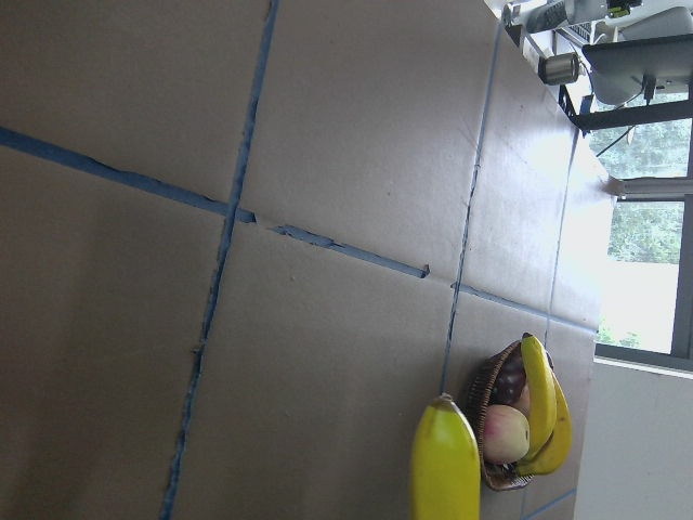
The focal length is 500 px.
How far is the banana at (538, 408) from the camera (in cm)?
72.7
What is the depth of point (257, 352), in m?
0.426
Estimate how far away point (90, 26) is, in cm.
30.7
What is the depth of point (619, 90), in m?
1.116
